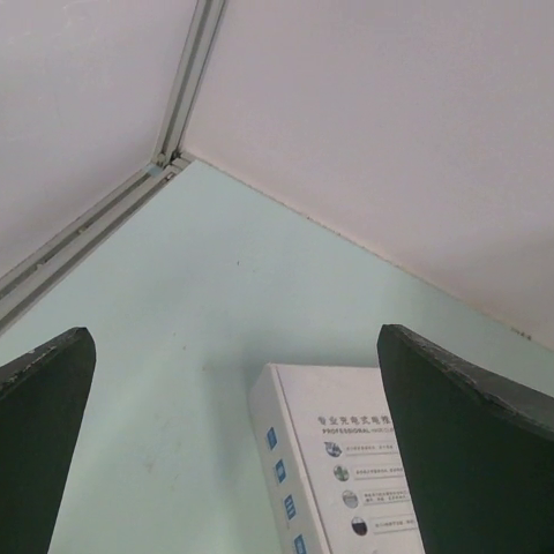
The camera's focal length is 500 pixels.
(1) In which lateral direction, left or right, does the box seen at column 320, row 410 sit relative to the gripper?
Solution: Should be right.
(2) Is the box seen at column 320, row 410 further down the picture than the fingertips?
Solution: Yes.
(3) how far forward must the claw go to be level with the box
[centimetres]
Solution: Estimated 10.7 centimeters.
